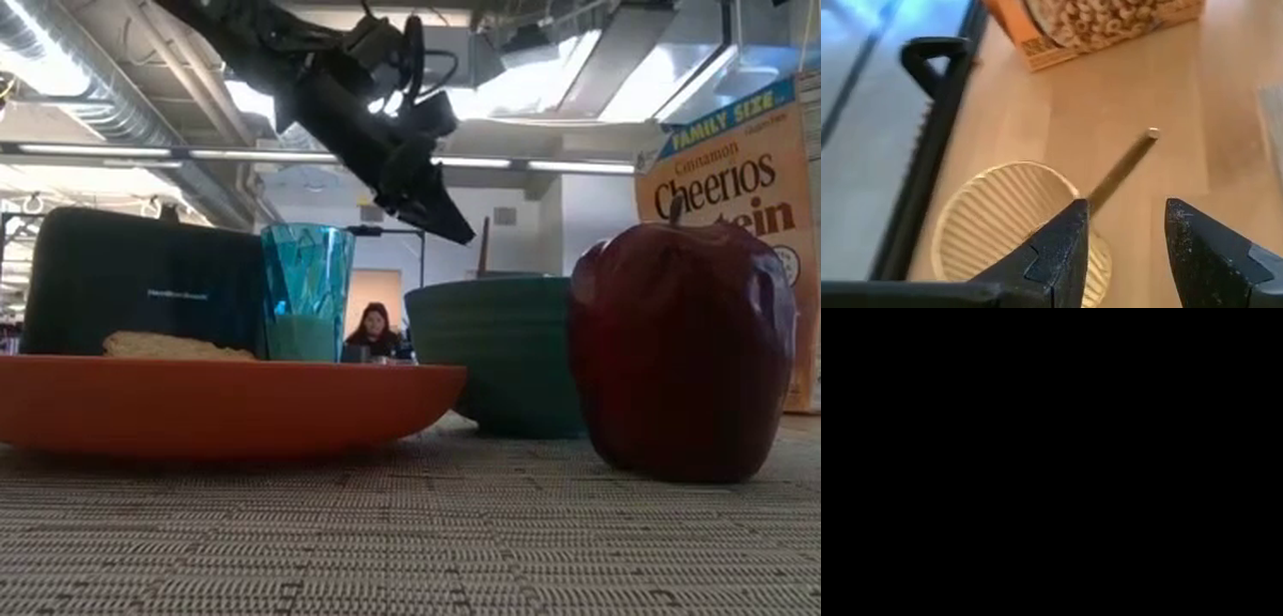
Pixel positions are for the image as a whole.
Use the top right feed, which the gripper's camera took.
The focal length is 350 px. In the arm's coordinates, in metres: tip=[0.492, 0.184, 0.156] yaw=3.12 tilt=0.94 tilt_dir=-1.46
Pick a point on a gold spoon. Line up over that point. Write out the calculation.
Gold spoon: pixel (1119, 170)
Where the gripper would land: (1151, 301)
Offset right in the image ~ -0.016 m
Offset up in the image ~ 0.101 m
Image right, in the arm's axes = (cos(yaw), sin(yaw)) = (cos(3.12), sin(3.12)) = (-1.000, 0.022)
Image up, in the arm's axes = (-sin(yaw), cos(yaw)) = (-0.022, -1.000)
Move = offset right * image right + offset up * image up = -0.016 * (-1.000, 0.022) + 0.101 * (-0.022, -1.000) = (0.014, -0.101) m
Target = tip + move = (0.492, 0.184) + (0.014, -0.101) = (0.506, 0.083) m
Length of the move = sqrt(0.014**2 + (-0.101)**2) = 0.102 m
Lined up before moving (within 0.02 m)? 0.102 >= 0.02, so no
